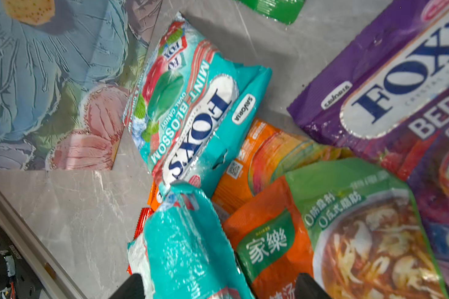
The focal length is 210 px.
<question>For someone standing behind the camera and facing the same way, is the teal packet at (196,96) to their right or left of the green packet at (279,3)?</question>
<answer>left</answer>
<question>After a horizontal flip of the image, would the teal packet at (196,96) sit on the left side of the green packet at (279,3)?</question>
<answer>no</answer>
